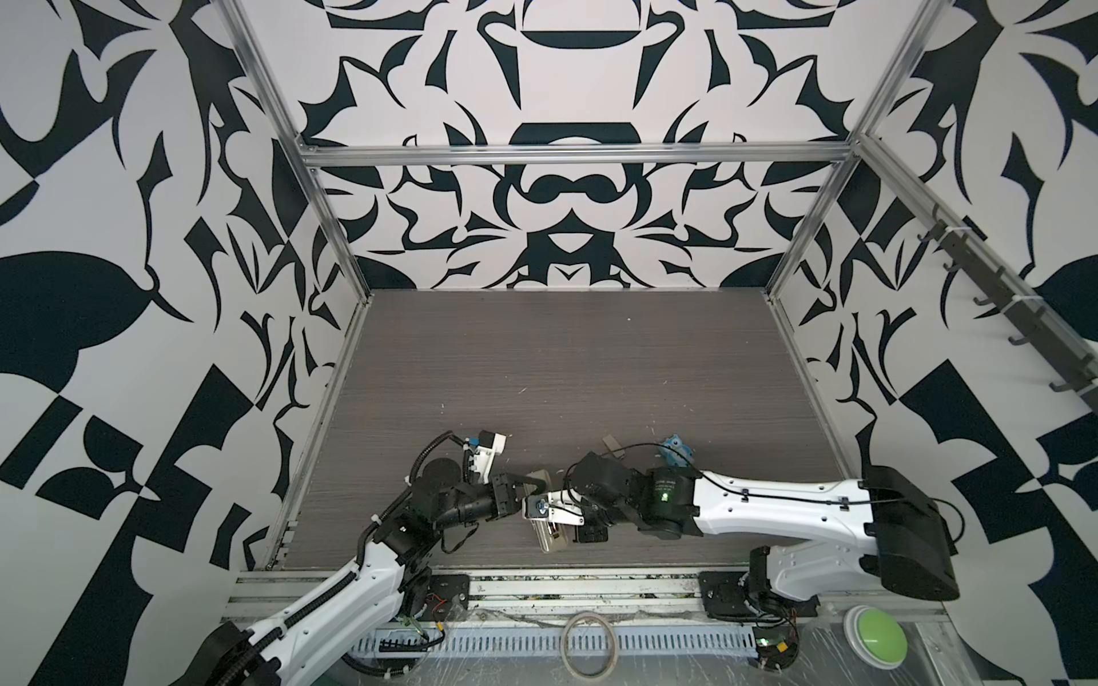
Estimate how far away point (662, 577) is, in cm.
78.8
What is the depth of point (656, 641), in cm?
71.9
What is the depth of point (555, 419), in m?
0.98
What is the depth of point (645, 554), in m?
0.81
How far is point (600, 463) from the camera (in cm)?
56.3
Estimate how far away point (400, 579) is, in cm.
58.3
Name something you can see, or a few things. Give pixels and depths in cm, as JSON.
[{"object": "clear tape roll", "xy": [615, 647], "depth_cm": 69.4}, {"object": "white slotted cable duct", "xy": [696, 639], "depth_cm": 72.1}]
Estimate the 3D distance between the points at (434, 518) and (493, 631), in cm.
25.5
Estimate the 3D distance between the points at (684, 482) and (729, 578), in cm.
36.2
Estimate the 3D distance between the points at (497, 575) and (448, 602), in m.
0.09
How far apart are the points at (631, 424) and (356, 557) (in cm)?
60.0
